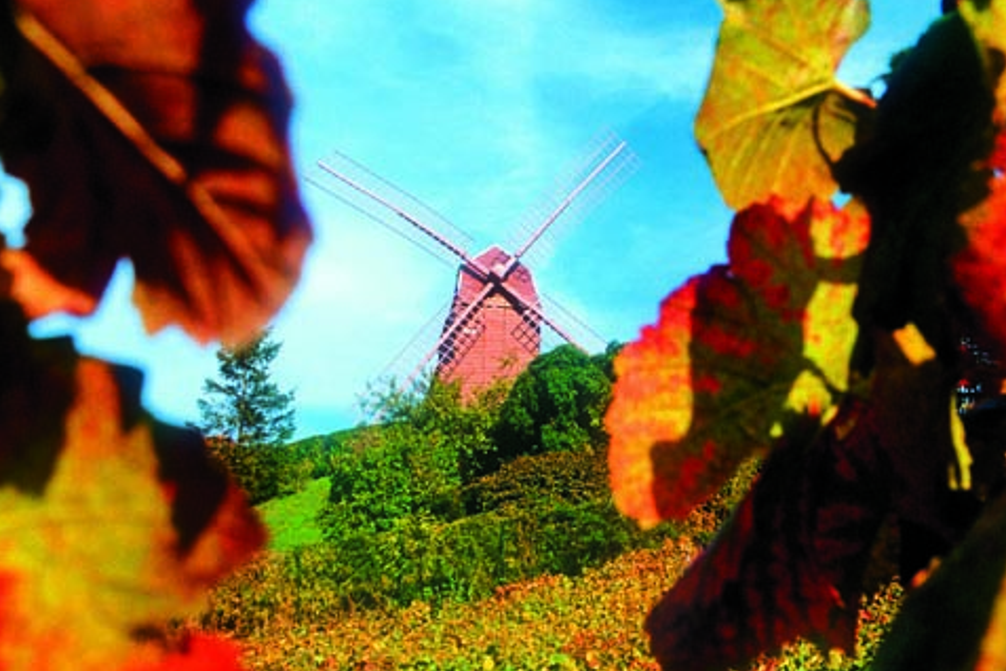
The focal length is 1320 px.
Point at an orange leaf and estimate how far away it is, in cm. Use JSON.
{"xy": [737, 359], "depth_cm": 36.9}
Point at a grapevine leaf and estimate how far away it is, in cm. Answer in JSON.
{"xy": [973, 631], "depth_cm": 27.6}
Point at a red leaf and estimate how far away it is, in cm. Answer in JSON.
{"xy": [810, 528], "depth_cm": 39.3}
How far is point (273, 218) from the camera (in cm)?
23.2
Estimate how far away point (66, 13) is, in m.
0.23
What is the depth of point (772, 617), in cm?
39.8
